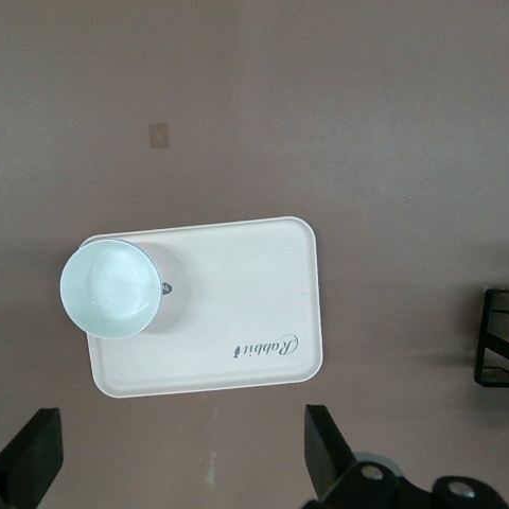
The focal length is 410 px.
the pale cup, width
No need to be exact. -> Approximately 118 mm.
